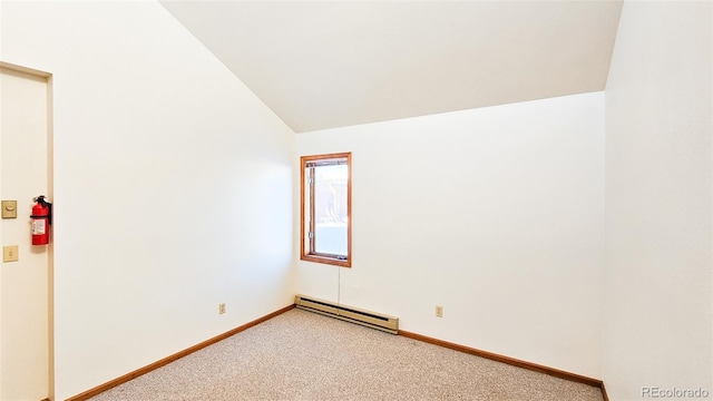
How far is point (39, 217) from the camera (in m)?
1.970
